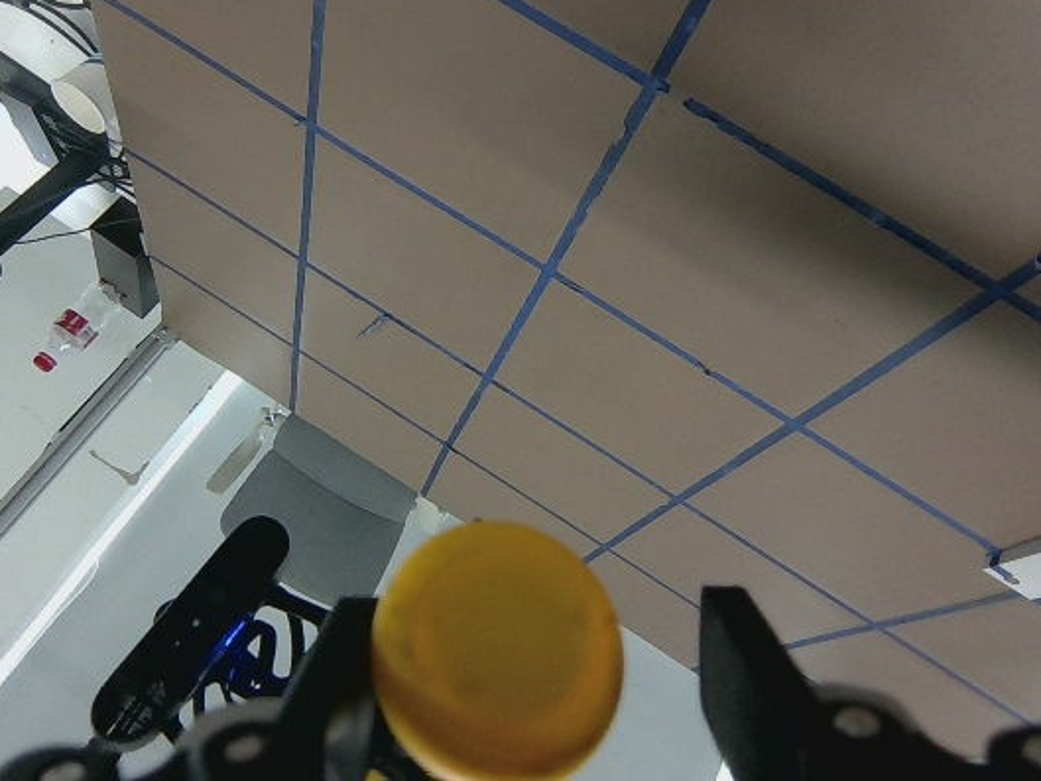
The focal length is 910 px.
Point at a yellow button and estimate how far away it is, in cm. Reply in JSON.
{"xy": [498, 652], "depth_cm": 13.6}
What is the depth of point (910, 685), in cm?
101.2
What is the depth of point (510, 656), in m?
0.135
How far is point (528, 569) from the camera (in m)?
0.145
